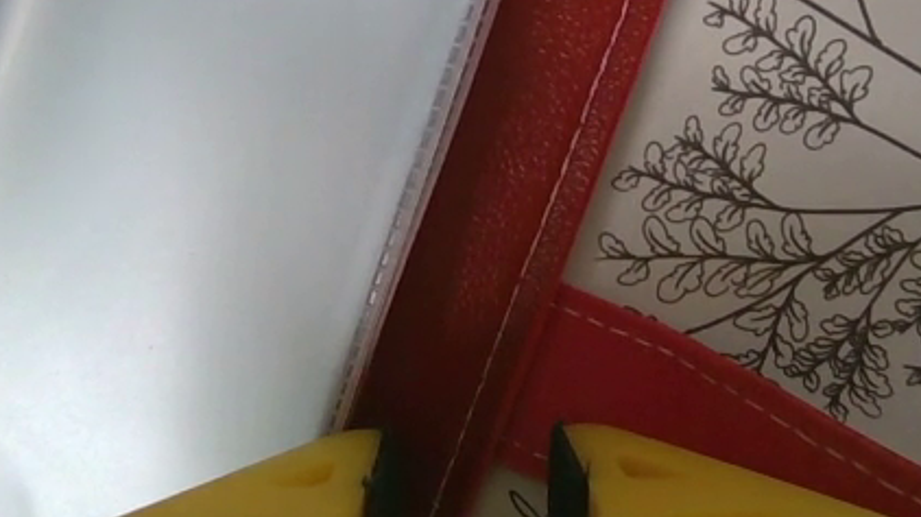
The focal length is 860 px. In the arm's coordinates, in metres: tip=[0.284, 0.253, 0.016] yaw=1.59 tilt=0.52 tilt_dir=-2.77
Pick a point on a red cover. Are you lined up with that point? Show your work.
Red cover: at (489, 354)
Where the gripper would land: (478, 461)
Gap right in the picture ~ 0.002 m
Gap up in the picture ~ 0.012 m
Picture right, in the arm's axes = (cos(yaw), sin(yaw)) = (cos(1.59), sin(1.59)) = (-0.019, 1.000)
Picture up, in the arm's axes = (-sin(yaw), cos(yaw)) = (-1.000, -0.019)
Move = gap right * picture right + gap up * picture up = 0.002 * (-0.019, 1.000) + 0.012 * (-1.000, -0.019) = (-0.012, 0.002) m
Target = tip + move = (0.284, 0.253) + (-0.012, 0.002) = (0.272, 0.255) m
Distance to move = sqrt((-0.012)**2 + 0.002**2) = 0.012 m
Lined up (within 0.02 m)? 0.012 < 0.02, so yes
